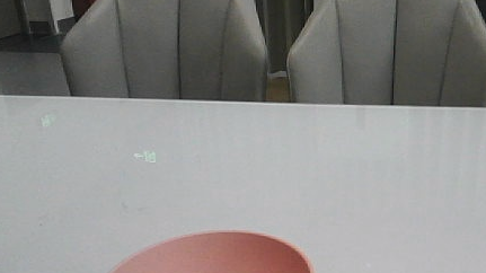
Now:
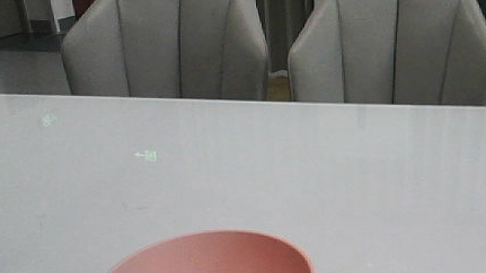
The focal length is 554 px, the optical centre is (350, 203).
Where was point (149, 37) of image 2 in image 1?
[148, 38]
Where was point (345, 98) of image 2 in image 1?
[344, 99]
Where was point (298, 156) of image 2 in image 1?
[297, 157]
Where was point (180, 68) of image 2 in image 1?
[180, 69]
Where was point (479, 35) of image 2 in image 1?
[478, 36]
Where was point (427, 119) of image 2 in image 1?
[427, 119]
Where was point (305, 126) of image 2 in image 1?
[304, 127]
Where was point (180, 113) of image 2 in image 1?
[180, 114]
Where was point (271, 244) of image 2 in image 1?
[270, 244]
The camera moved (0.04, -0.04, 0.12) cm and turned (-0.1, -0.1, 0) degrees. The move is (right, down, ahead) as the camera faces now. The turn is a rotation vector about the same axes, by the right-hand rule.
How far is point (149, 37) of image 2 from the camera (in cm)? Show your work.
In image 1: (148, 38)
Lens distortion: small
Without the rotation = (148, 38) rotated by (0.1, 0.1, 0) degrees = (149, 37)
Shift in x = 149 - 149 = 0 px, too small to triangulate
Depth: about 131.4 cm
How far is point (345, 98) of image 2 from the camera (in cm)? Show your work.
In image 1: (344, 99)
Lens distortion: small
Without the rotation = (344, 99) rotated by (0.1, 0.1, 0) degrees = (345, 98)
Shift in x = 345 - 345 = 0 px, too small to triangulate
Depth: about 128.8 cm
